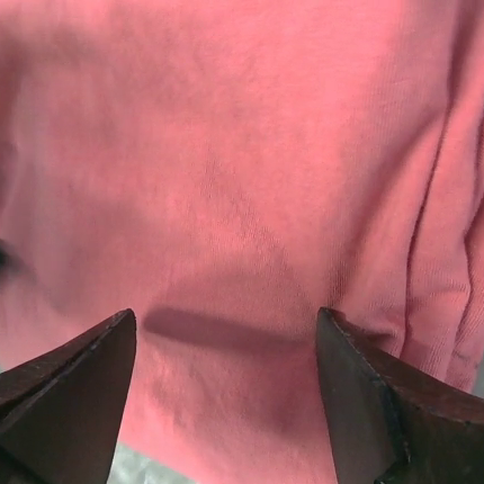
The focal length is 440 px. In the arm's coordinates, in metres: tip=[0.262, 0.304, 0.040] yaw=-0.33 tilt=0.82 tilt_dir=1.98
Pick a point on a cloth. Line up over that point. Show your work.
Cloth: pixel (224, 169)
Going straight down, the gripper lands at: (236, 316)
Offset right in the image ≈ -0.005 m
Offset up in the image ≈ 0.050 m
Image right, in the arm's axes = (cos(yaw), sin(yaw)) = (cos(-0.33), sin(-0.33)) = (0.946, -0.324)
Image up, in the arm's axes = (-sin(yaw), cos(yaw)) = (0.324, 0.946)
Move = offset right · image right + offset up · image up = -0.005 · (0.946, -0.324) + 0.050 · (0.324, 0.946) = (0.011, 0.049) m
Target = tip + move = (0.262, 0.304) + (0.011, 0.049) = (0.273, 0.353) m
Distance to move = √(0.011² + 0.049²) = 0.050 m
Lined up already (within 0.02 m)? 0.050 ≥ 0.02, so no
